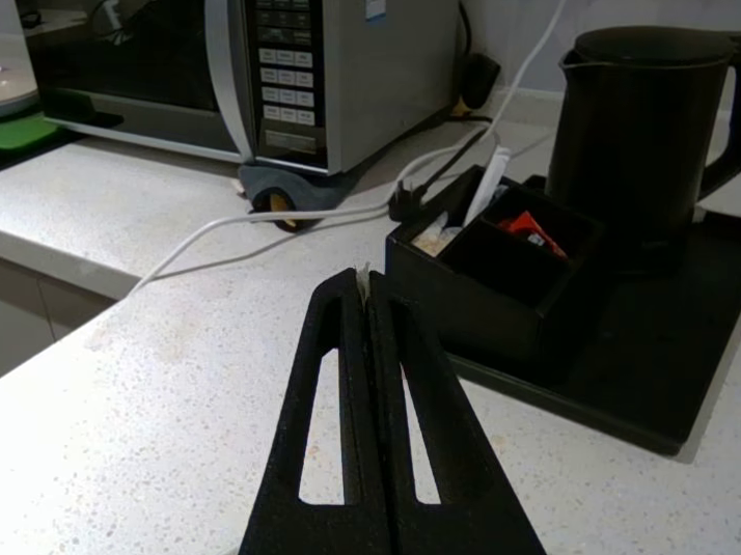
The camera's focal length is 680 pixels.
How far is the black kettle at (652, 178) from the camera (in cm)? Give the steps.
True size ≈ 19.5 cm
Edge pixels: (642, 268), (671, 28)
Size in the image = sqrt((671 - 642)^2 + (268 - 28)^2) = 242 px
Depth = focal length * true size / size in the image = 680 * 19.5 / 242 = 54.8 cm
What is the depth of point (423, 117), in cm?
88.9
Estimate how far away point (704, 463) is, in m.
0.420
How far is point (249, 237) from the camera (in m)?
0.691
